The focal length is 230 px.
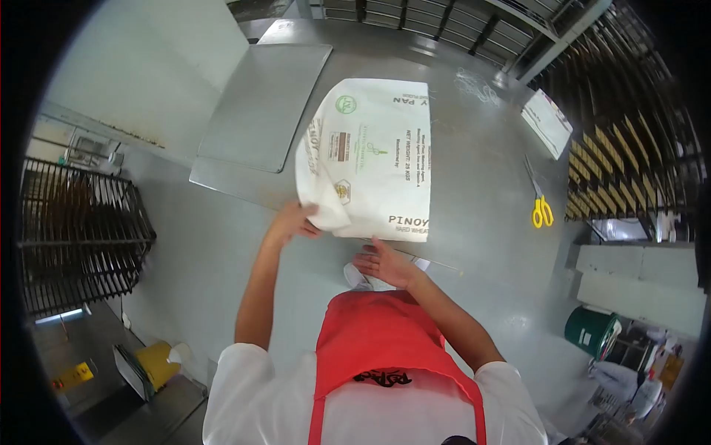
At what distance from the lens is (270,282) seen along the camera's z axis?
0.408 metres

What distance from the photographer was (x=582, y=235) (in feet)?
4.240

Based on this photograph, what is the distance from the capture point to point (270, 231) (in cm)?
41.4

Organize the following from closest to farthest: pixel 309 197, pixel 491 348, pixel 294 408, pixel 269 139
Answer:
pixel 294 408 < pixel 491 348 < pixel 309 197 < pixel 269 139

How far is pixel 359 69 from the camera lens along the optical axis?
0.548m

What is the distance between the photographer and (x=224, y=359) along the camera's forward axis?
276 mm

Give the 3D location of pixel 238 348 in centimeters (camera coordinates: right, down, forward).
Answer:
(-21.4, 18.6, 30.0)

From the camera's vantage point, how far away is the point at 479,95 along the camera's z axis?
1.778 ft

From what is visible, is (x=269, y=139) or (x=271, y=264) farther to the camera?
(x=269, y=139)

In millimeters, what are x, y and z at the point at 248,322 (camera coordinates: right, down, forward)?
(-226, 164, 369)

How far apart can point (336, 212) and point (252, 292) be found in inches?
9.46

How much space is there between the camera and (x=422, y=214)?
0.547 m

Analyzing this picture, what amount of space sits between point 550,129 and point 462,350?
0.774 meters

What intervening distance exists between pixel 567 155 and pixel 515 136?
28.1 centimetres

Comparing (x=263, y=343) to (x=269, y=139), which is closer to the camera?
(x=263, y=343)

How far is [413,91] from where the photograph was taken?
53.8 centimetres

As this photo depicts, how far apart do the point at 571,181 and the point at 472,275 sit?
43.92 inches

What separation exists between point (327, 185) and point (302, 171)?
6.8cm

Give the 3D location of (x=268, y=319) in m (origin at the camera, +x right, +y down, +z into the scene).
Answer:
(-0.197, 0.165, 0.401)

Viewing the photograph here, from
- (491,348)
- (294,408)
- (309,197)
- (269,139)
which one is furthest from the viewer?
(269,139)

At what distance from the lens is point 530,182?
0.546 meters

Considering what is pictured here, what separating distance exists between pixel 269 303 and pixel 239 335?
0.093 m
